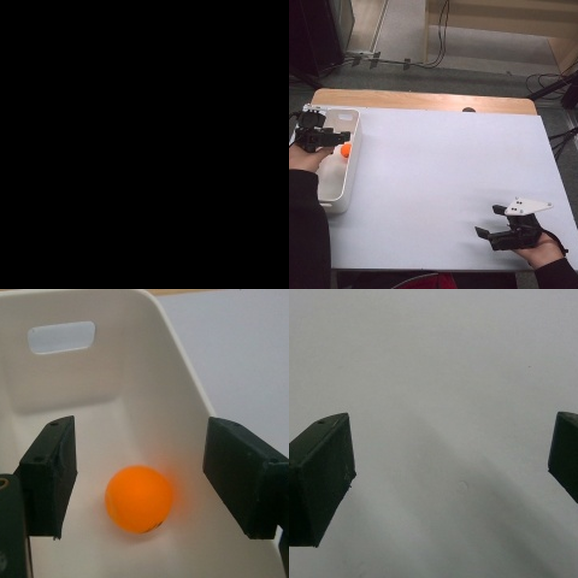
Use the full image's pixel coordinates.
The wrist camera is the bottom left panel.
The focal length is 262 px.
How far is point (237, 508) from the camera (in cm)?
8.1
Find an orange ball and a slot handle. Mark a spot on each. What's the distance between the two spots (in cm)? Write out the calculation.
Orange ball: at (139, 499), depth: about 16.2 cm
Slot handle: at (62, 337), depth: about 25.0 cm
Offset in the image plane: about 14.8 cm
Depth offset = 25.0 - 16.2 = 8.8 cm
Straight-line distance = sqrt(offset in the image plane^2 + depth offset^2) = sqrt(14.8^2 + 8.8^2) = 17.2 cm
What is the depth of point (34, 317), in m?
0.142
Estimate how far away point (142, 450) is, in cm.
20.1
